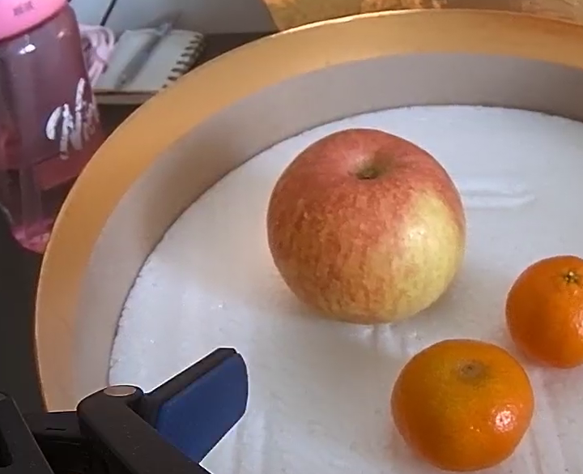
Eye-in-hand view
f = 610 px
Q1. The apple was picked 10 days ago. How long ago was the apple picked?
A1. The apple was picked 10 days ago.

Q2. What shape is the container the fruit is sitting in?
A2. Round

Q3. Please identify which of pixel <220, 260> and the red-yellow apple at pixel <366, 237> is nearest the camera. Tell me briefly.
A3. That's the red-yellow apple at pixel <366, 237>.

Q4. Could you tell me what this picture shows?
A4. An apple and two mandarins sit in a round, gold-rimmed container with a white base, with a pink bottle and a spiral notebook outside it and part of a gripper at the lower left.

Q5. Distance of the round gold box at pixel <78, 212> relative to pixel <220, 11>? Roughly is fine. Tell me briefly.
A5. approx 348 millimetres

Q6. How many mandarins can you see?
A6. Two mandarins

Q7. Measure the straight-line distance from the pink bottle at pixel <14, 83> to the red-yellow apple at pixel <366, 237>. Roughly is fine. Tell me briefly.
A7. I get 185 millimetres.

